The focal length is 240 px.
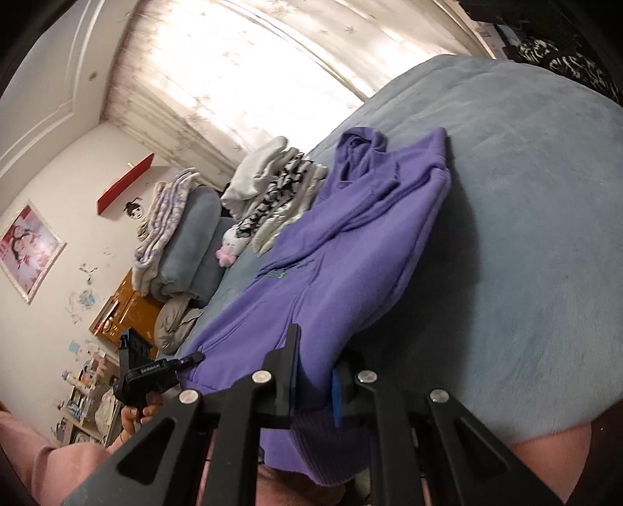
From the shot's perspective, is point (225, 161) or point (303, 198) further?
point (225, 161)

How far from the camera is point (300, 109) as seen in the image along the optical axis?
1287 mm

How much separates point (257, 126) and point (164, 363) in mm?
1596

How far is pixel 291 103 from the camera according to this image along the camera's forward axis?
4.133ft

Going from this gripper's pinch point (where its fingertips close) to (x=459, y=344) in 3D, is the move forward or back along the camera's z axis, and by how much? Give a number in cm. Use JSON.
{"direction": "forward", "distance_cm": 2.5}

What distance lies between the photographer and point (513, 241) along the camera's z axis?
0.157 meters

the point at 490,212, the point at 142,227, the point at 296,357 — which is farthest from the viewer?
the point at 142,227

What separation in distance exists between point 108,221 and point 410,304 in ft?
6.585

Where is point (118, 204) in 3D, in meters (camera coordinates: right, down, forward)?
(-1.546, -0.506, 1.388)

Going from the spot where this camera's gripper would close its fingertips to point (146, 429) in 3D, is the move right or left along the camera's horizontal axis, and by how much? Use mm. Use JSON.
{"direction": "left", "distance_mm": 51}

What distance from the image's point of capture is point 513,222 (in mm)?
166

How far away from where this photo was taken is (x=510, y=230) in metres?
0.165

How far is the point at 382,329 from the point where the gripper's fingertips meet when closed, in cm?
12.7

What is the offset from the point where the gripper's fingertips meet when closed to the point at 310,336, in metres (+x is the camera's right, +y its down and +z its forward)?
(-0.001, -0.006, -0.025)

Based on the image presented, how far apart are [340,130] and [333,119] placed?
0.862 ft

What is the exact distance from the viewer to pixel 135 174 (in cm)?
147.9

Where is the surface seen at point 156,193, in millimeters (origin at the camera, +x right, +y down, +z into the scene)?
(-879, -421, 1098)

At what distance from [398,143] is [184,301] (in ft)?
3.872

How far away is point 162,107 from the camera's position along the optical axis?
4.246 ft

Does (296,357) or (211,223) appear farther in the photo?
(211,223)

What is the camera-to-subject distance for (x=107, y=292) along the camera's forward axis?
1.176m

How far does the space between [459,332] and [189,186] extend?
4.364 feet

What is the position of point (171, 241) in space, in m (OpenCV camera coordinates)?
(-0.696, -0.127, 1.034)

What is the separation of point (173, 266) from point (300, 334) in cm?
110.3

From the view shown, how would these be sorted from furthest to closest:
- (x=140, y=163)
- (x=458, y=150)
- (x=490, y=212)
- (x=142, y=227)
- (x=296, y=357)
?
(x=140, y=163) > (x=142, y=227) > (x=458, y=150) > (x=490, y=212) > (x=296, y=357)

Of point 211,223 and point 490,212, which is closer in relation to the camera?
point 490,212

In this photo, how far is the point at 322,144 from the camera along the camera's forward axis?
1.261m
